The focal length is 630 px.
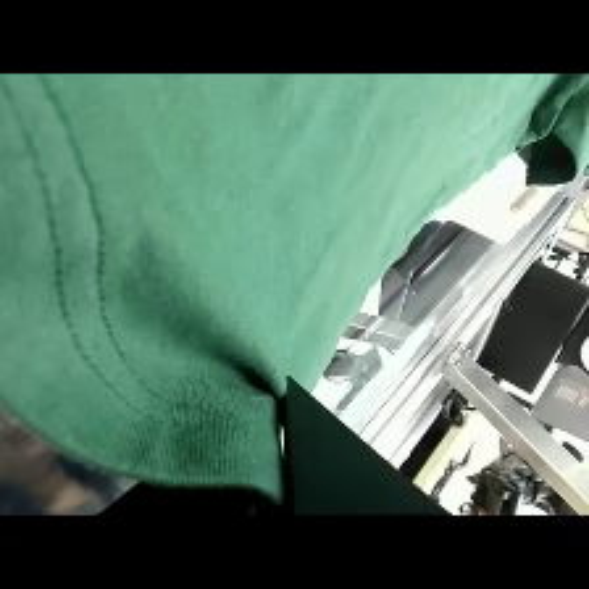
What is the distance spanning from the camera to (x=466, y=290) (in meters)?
0.568

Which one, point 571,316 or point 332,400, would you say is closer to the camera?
point 332,400

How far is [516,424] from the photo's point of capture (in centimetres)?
53.1

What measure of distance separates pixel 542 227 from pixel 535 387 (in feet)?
0.620

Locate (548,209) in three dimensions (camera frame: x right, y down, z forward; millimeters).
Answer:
(329, -115, 759)

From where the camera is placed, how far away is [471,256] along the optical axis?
546 millimetres

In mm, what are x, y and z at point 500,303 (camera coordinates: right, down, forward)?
(237, -1, 662)

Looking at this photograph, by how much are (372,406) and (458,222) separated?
16.4 cm

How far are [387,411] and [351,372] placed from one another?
0.101 metres

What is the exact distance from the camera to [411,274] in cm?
47.6

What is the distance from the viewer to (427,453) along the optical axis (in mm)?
819

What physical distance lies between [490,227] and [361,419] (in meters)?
0.219

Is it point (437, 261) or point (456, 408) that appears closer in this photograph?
point (437, 261)

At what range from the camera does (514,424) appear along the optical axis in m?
0.530

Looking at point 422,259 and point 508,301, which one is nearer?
point 422,259

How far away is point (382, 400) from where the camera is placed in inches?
19.48

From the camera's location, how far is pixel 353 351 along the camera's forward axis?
42.8 cm

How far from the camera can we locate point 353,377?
1.427 ft

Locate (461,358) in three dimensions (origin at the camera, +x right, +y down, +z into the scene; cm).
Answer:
(17.0, 4.9, 57.6)

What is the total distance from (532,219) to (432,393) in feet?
0.814

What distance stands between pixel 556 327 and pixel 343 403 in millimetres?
334
